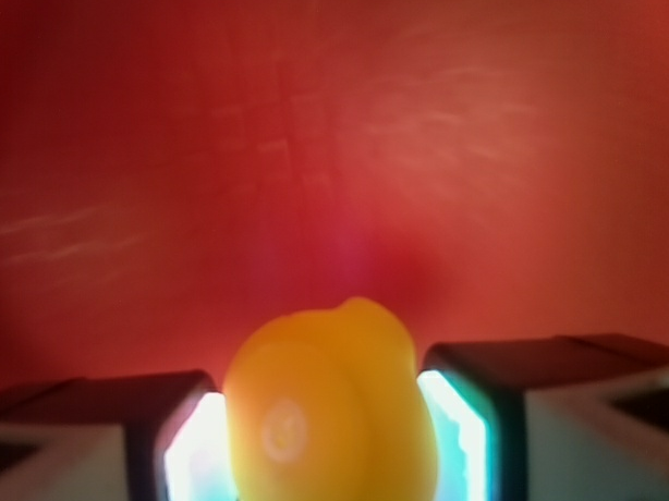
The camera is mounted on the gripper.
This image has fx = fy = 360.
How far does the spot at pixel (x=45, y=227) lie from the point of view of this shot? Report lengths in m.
0.087 meters
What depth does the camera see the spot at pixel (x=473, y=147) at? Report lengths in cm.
9.2 centimeters
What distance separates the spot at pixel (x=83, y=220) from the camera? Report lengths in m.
0.088 meters
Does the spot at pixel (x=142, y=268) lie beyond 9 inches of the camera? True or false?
false
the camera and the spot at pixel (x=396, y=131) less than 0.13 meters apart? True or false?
true
